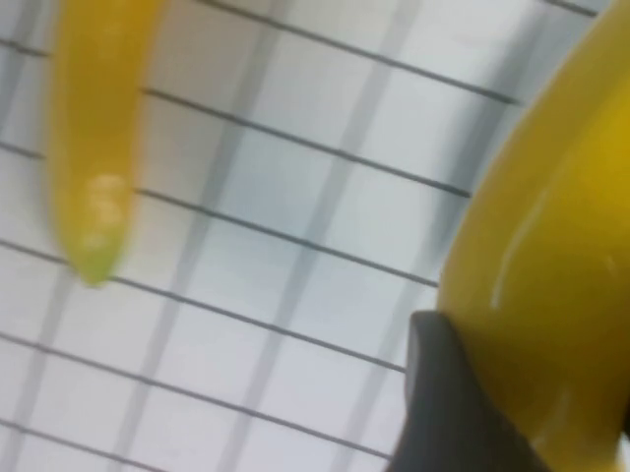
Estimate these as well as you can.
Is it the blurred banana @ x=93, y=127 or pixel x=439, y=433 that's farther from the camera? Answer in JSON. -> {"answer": "blurred banana @ x=93, y=127"}
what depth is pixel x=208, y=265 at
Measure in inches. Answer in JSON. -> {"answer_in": 10.0}
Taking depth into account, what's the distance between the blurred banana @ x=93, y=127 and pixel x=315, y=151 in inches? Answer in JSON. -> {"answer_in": 3.4}
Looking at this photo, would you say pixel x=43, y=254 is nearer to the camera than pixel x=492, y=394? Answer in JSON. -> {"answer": false}
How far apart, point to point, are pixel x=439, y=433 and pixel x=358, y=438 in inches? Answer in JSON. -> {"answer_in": 7.9}
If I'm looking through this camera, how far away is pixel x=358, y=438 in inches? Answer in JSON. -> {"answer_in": 10.4}
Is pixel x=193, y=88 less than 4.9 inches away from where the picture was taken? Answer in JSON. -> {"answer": false}
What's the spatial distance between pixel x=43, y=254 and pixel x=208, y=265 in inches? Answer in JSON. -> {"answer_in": 2.7}
